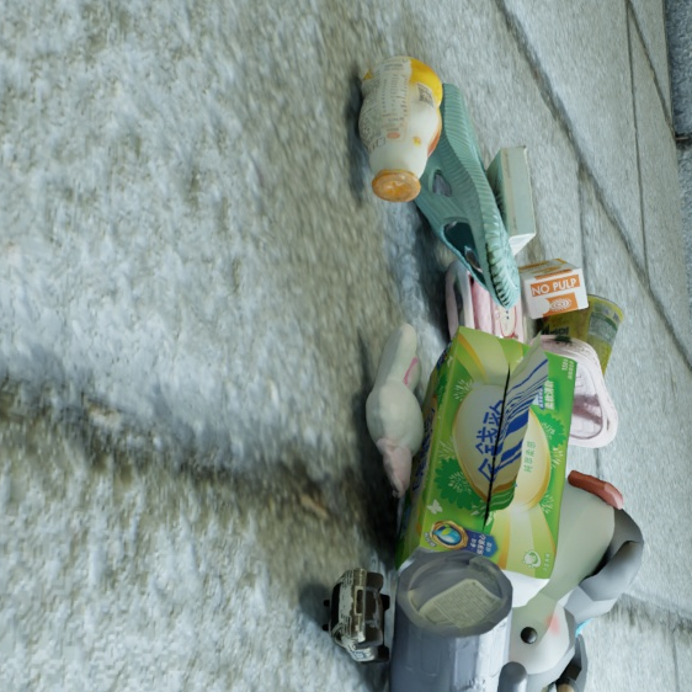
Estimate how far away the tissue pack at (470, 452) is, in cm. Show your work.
Endpoints: (563, 356), (514, 604)
True size ≈ 18.6 cm
Size in pixels = sqrt((563 - 514)^2 + (604 - 356)^2) = 253 px
Focal length ≈ 1130 px
Depth = focal length * true size / size in pixels = 1130 * 18.6 / 253 = 83.1 cm
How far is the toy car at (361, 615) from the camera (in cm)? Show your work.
Endpoints: (357, 568), (357, 662)
True size ≈ 6.0 cm
Size in pixels = 662 - 568 = 94 px
Depth = focal length * true size / size in pixels = 1130 * 6.0 / 94 = 72.1 cm
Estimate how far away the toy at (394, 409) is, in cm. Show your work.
Endpoints: (392, 334), (400, 498)
True size ≈ 11.9 cm
Size in pixels = sqrt((400 - 392)^2 + (498 - 334)^2) = 164 px
Depth = focal length * true size / size in pixels = 1130 * 11.9 / 164 = 82.0 cm
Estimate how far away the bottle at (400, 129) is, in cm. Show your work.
Endpoints: (402, 57), (397, 202)
True size ≈ 11.0 cm
Size in pixels = sqrt((402 - 397)^2 + (202 - 57)^2) = 145 px
Depth = focal length * true size / size in pixels = 1130 * 11.0 / 145 = 85.7 cm
